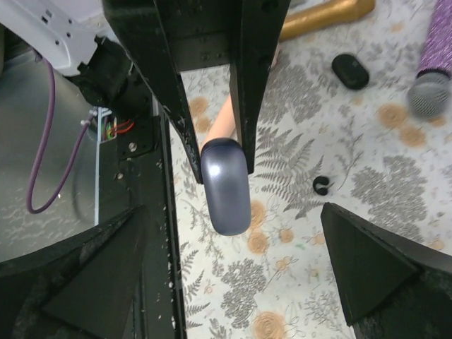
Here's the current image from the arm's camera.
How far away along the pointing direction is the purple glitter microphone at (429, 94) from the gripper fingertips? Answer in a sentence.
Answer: To be level with the purple glitter microphone at (429, 94), the gripper must still advance 23.0 centimeters.
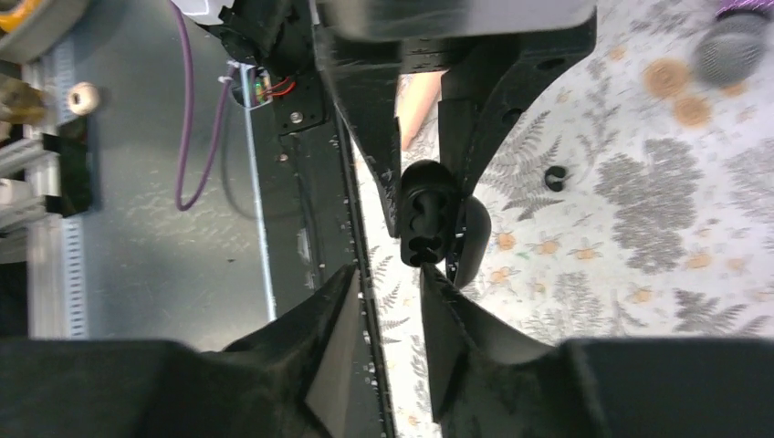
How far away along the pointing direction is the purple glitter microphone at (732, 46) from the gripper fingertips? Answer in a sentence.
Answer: To be level with the purple glitter microphone at (732, 46), the gripper must still advance 24.3 centimeters.
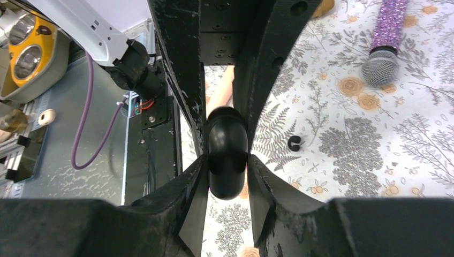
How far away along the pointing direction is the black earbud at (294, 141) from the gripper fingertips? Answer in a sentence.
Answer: To be level with the black earbud at (294, 141), the gripper must still advance 15.2 centimeters.
